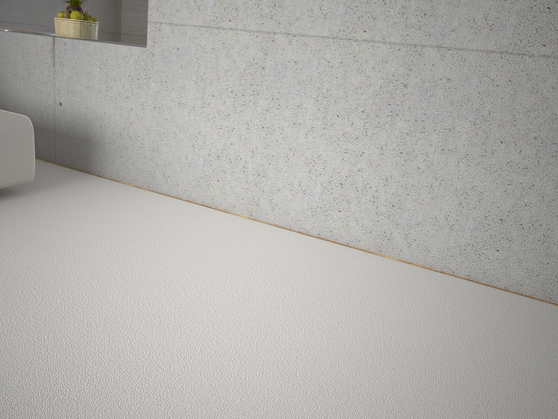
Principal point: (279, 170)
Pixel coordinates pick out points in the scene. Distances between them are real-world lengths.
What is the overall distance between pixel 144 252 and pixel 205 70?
1.28 m

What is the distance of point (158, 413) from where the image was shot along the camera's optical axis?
56.8 inches

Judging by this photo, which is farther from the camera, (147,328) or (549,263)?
(549,263)

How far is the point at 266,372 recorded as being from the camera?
1.68 meters

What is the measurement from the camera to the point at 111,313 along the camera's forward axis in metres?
1.93

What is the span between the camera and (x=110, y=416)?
4.64 feet

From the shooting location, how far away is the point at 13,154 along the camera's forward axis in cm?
298

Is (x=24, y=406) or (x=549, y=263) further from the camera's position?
(x=549, y=263)

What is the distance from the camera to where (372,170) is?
9.00 feet

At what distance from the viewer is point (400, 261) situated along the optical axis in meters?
2.75

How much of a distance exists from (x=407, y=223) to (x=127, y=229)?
1.60 metres

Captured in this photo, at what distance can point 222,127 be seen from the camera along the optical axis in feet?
10.4

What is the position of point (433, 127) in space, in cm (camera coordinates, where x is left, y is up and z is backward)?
(-82, 23, -255)

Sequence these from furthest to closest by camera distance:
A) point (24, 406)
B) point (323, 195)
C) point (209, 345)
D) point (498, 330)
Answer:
1. point (323, 195)
2. point (498, 330)
3. point (209, 345)
4. point (24, 406)

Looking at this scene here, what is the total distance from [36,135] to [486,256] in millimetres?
3537

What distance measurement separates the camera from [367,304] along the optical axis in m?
2.22

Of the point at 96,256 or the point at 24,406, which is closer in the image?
the point at 24,406

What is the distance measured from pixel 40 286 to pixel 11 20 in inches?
243

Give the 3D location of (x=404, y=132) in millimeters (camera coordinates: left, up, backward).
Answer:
(-684, 207, -2623)

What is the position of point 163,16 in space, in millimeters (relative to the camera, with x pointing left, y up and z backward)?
(773, 1033, -3229)

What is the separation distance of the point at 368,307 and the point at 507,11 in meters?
1.55

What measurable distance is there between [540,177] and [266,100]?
157 centimetres

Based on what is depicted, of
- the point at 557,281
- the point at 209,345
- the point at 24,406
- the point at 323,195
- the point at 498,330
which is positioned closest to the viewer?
the point at 24,406
